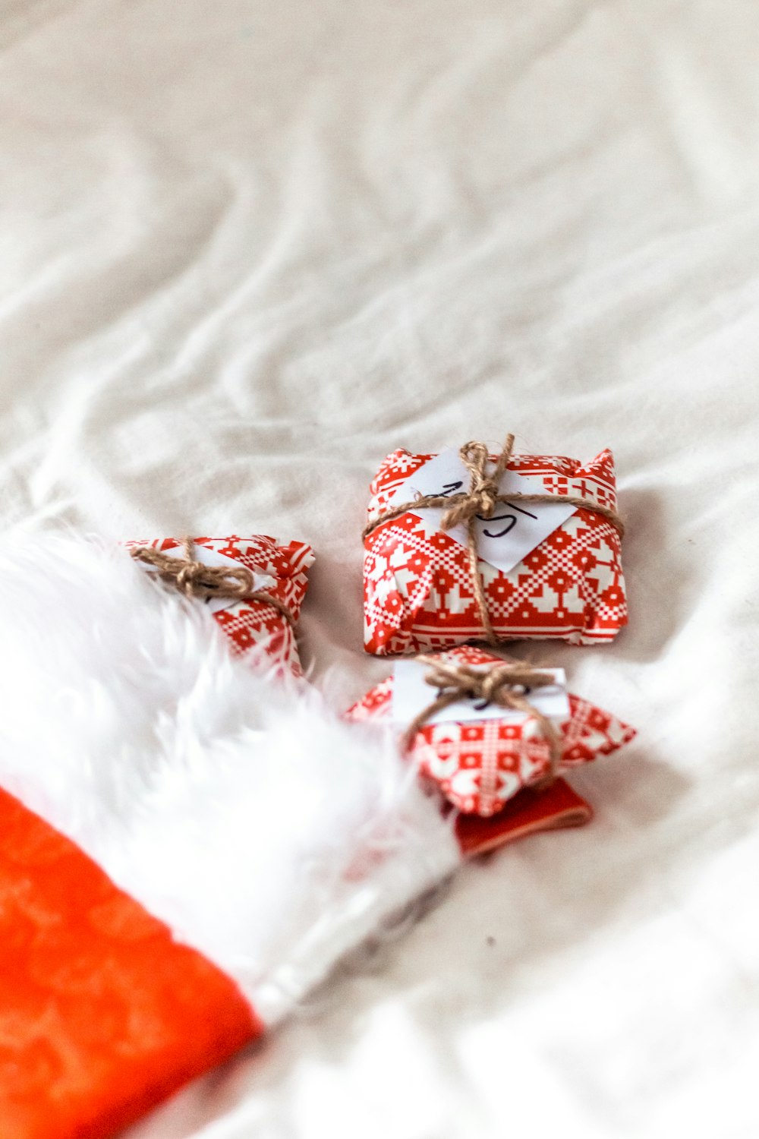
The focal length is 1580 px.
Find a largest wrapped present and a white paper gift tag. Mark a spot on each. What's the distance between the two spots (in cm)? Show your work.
Largest wrapped present: at (492, 549), depth ≈ 55.9 cm
White paper gift tag: at (504, 521), depth ≈ 56.5 cm
Gap across the image ≈ 1.1 cm
Depth gap = 56.5 − 55.9 = 0.6 cm
Total distance = √(gap across the image² + depth gap²) = √(1.1² + 0.6²) = 1.3 cm
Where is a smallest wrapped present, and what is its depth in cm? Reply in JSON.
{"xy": [488, 726], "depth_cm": 49.3}
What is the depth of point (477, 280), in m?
0.708
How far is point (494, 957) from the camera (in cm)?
47.6
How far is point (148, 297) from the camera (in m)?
0.705
